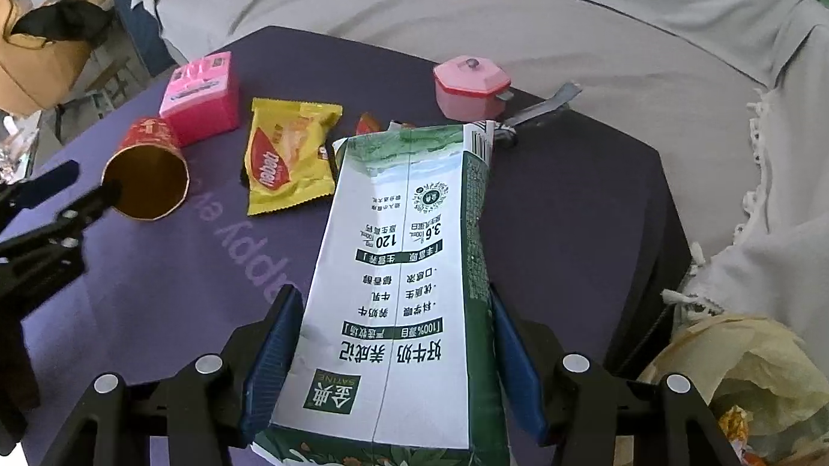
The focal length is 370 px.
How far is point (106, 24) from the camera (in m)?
1.446
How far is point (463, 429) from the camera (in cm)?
7.3
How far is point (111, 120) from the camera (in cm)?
39.5
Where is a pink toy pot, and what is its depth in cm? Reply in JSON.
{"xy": [472, 86], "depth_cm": 29.3}
